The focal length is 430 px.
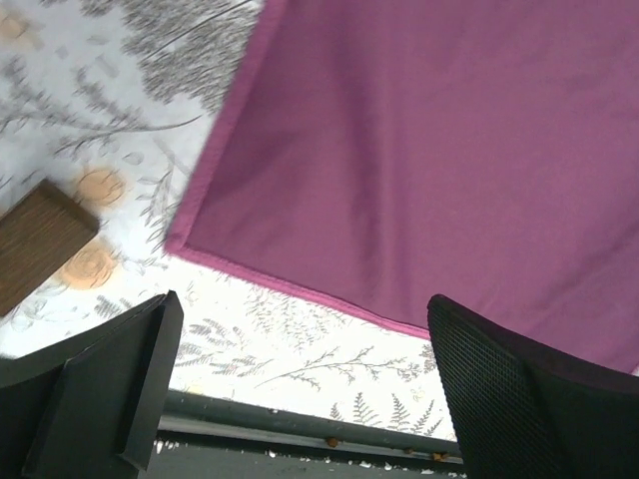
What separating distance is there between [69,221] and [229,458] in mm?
196

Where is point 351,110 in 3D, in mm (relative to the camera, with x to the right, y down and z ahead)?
(16, -65, 218)

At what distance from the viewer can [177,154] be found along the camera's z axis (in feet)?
0.645

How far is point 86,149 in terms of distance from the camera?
182 mm

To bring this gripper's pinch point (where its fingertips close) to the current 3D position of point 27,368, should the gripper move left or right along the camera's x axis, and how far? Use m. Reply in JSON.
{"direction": "left", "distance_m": 0.048}

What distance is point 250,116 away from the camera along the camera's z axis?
0.201m

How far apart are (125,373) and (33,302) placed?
13.2 cm

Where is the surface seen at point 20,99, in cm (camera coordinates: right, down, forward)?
(-11.9, -5.6, 16.7)

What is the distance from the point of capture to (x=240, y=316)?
0.245m

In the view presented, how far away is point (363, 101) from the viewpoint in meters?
0.219

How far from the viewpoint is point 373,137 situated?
229 mm

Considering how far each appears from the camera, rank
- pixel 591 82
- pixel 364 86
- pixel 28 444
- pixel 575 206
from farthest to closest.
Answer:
pixel 575 206 → pixel 591 82 → pixel 364 86 → pixel 28 444

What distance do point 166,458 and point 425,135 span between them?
0.831ft

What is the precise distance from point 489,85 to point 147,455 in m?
0.239

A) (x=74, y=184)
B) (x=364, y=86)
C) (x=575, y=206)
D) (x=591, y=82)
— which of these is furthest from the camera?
(x=575, y=206)

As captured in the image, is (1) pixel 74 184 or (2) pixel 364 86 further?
(2) pixel 364 86

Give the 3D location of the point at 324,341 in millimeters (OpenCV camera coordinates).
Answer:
(3, 66, 276)

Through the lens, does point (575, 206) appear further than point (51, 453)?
Yes

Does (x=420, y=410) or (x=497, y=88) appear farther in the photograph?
(x=420, y=410)

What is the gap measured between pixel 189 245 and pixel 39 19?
0.365ft

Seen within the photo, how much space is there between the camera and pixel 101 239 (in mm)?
199

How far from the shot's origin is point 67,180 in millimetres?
184

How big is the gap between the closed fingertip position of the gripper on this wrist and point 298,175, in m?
0.091

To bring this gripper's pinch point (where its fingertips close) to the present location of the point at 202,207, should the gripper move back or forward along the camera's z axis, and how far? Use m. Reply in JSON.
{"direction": "forward", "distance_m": 0.062}

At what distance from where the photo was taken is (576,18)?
0.803ft

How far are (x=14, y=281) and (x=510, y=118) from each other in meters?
0.271

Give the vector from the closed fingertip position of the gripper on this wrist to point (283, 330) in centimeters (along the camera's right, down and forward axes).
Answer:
(-1.6, 3.5, 11.1)
